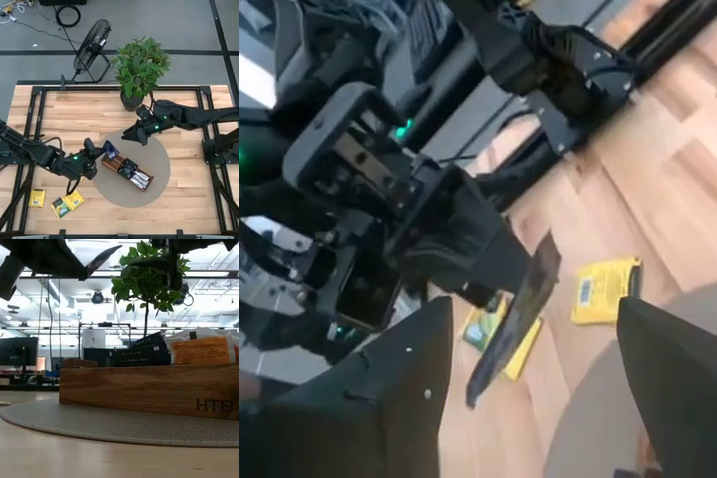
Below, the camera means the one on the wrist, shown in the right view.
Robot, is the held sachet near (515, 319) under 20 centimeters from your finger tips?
yes
